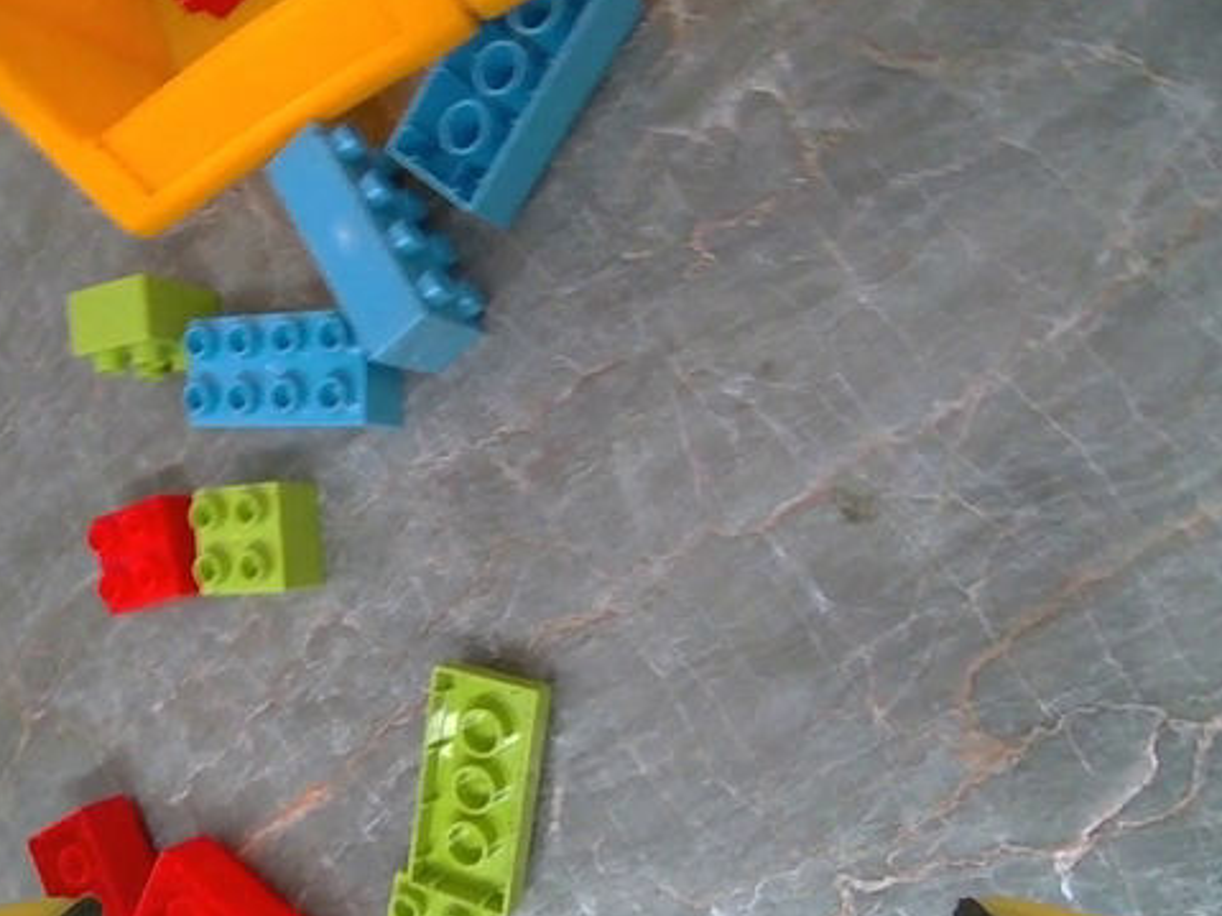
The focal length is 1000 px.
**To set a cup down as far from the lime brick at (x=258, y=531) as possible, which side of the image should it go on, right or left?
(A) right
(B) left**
A

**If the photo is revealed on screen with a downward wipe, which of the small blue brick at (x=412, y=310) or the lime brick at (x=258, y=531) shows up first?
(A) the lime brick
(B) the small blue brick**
B

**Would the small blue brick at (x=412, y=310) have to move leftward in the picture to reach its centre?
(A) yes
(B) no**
B

